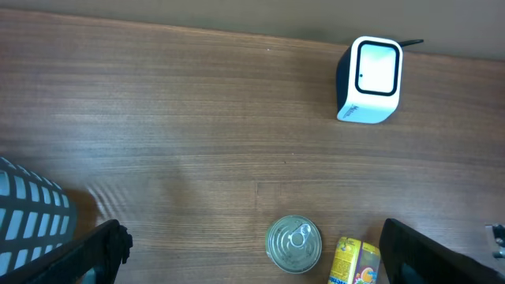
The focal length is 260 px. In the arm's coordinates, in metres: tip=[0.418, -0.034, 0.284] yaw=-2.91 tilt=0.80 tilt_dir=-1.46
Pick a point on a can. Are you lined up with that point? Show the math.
Can: at (293, 244)
Where the gripper would land if lowered straight down: (226, 231)
Gap right in the image ≈ 0.091 m
Gap up in the image ≈ -0.015 m
Image right, in the arm's axes = (cos(yaw), sin(yaw)) = (cos(-2.91), sin(-2.91)) = (-0.973, -0.230)
Image up, in the arm's axes = (-sin(yaw), cos(yaw)) = (0.230, -0.973)
Move = gap right · image right + gap up · image up = 0.091 · (-0.973, -0.230) + (-0.015) · (0.230, -0.973) = (-0.092, -0.006) m
New position = tip + move = (0.418, -0.034) + (-0.092, -0.006) = (0.326, -0.040) m
Distance to move = √((-0.092)² + (-0.006)²) = 0.092 m
Lined up (within 0.02 m)? 0.092 ≥ 0.02, so no
